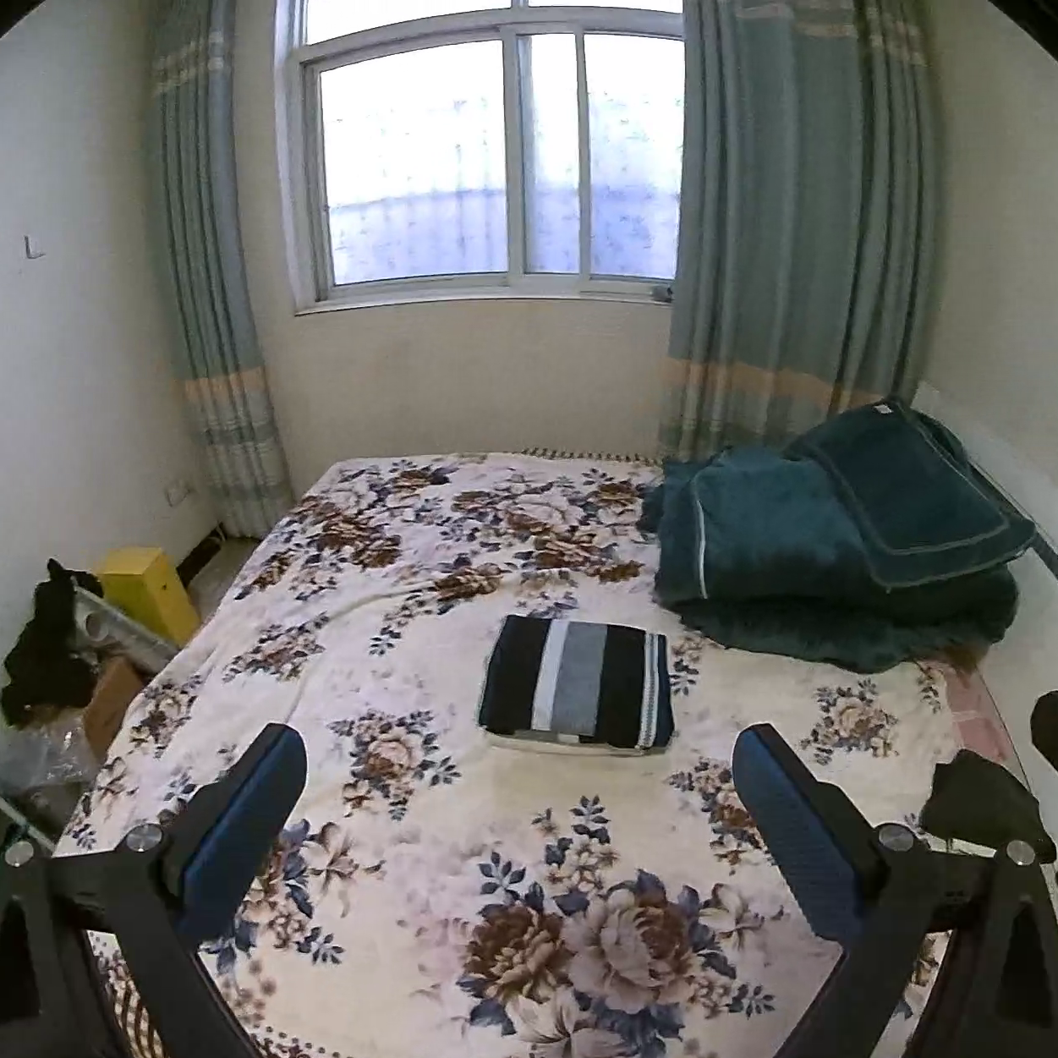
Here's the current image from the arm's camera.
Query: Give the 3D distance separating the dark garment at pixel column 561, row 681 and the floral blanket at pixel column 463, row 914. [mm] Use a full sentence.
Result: The floral blanket at pixel column 463, row 914 lies at a distance from the dark garment at pixel column 561, row 681 of about 403 millimetres.
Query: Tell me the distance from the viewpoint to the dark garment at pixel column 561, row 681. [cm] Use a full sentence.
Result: The dark garment at pixel column 561, row 681 sits 82.3 centimetres from the camera.
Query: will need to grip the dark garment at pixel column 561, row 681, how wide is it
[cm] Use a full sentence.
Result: Measured across, the dark garment at pixel column 561, row 681 comes to 30.4 centimetres.
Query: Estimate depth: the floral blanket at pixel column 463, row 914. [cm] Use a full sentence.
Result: The floral blanket at pixel column 463, row 914 sits 54.5 centimetres from the camera.
